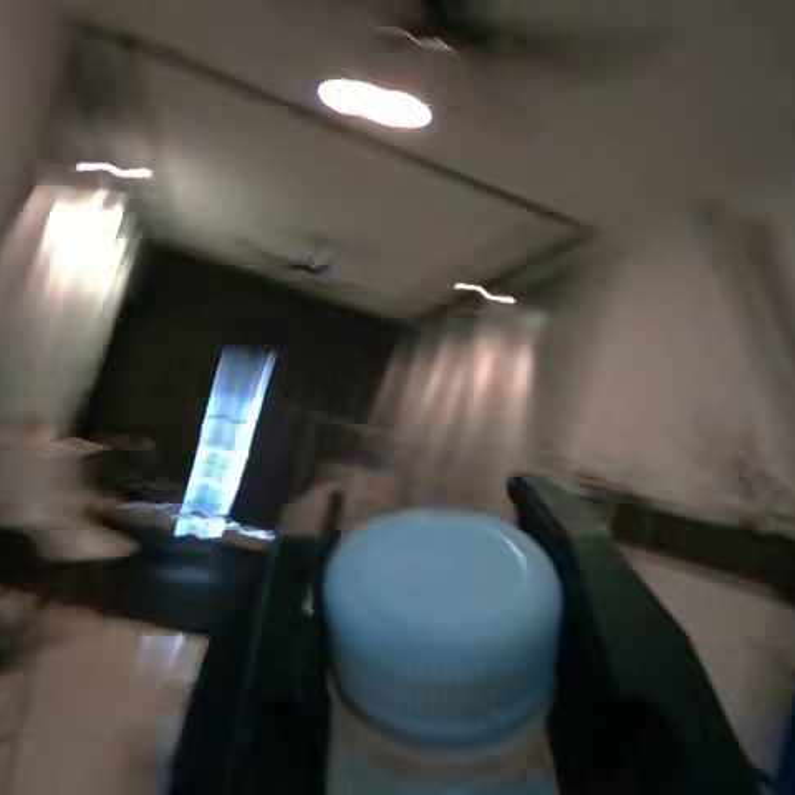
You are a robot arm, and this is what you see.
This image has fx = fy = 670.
The real width of the bottle cap is roughly 2.6 centimetres.
